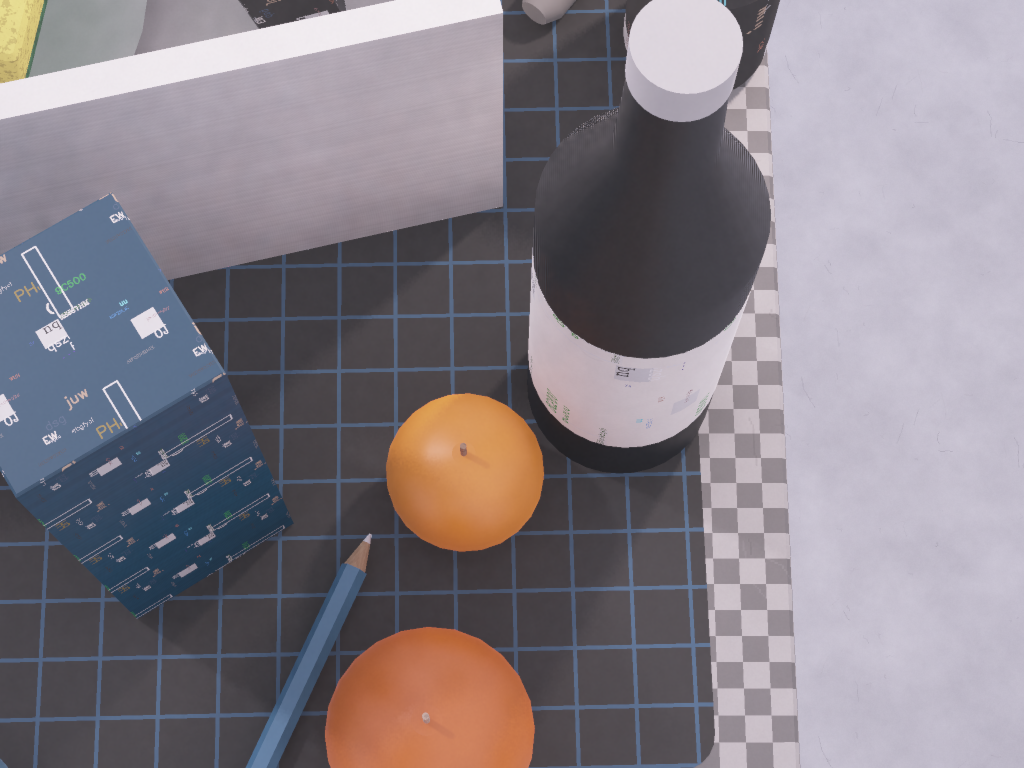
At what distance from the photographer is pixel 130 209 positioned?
727 millimetres

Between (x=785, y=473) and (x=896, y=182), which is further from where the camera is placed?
(x=896, y=182)

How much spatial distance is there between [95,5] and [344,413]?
0.211m

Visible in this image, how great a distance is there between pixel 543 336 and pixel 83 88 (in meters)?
0.179

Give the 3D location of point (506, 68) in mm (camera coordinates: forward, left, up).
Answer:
(831, 2, 138)

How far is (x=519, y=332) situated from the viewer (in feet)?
2.606

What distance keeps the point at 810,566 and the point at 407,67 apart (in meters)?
0.940

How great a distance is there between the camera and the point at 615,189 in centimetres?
56.4

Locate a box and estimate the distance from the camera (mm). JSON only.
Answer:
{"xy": [123, 415], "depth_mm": 574}

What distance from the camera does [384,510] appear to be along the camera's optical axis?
0.771 metres

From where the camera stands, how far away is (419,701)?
0.677m

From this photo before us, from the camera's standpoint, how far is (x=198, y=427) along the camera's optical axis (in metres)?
0.606

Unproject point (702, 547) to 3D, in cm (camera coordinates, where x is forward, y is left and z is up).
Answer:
(76.7, -7.7, -6.6)

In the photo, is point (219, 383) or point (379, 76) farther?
point (379, 76)

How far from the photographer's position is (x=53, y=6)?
0.829m

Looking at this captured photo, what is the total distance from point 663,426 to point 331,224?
17.0 cm

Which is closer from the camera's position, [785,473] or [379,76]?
[379,76]

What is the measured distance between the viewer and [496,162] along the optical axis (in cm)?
76.6
